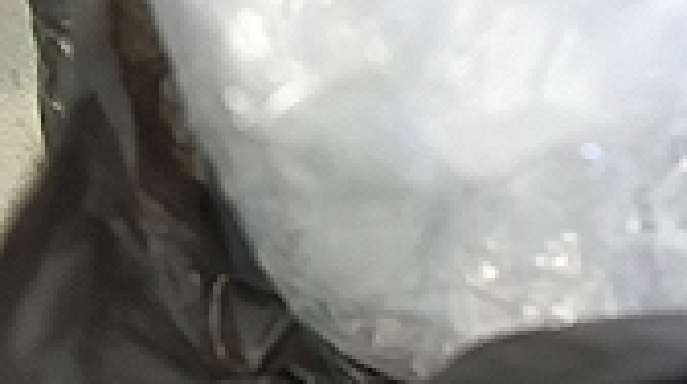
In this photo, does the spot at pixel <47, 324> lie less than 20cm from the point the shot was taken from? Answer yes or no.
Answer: yes
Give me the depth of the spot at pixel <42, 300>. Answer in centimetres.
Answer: 9.2
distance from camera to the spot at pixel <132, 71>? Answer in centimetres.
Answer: 11.2
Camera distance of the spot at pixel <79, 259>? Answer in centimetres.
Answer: 9.5
